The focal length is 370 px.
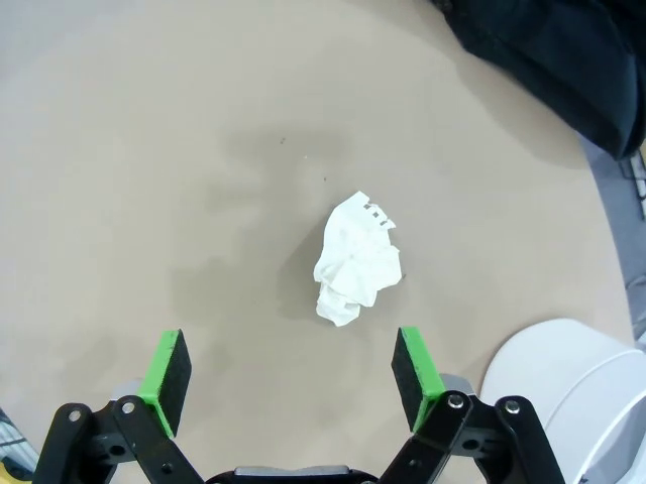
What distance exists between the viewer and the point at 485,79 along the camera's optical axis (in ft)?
0.776

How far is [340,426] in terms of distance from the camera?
271 mm

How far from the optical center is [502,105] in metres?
0.242

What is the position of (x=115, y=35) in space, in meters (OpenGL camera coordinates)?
(-0.148, 0.155, -0.200)

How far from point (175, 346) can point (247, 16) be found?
0.213 metres

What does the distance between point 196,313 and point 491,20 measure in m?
0.288

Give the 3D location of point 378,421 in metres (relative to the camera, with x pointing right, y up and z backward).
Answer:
(0.045, -0.137, -0.274)

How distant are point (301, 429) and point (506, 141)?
27.4 cm

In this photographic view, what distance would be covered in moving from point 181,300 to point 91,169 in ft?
0.371

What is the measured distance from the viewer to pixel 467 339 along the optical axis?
271 mm

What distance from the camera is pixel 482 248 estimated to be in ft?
0.850

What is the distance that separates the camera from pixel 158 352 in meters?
0.116

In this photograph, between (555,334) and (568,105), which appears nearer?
(568,105)

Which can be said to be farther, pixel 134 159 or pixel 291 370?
pixel 291 370

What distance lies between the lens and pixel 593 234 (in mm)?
273

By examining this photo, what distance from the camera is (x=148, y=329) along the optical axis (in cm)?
24.0

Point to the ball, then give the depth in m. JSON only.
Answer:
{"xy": [355, 264], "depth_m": 0.228}

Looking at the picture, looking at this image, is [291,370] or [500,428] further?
[291,370]
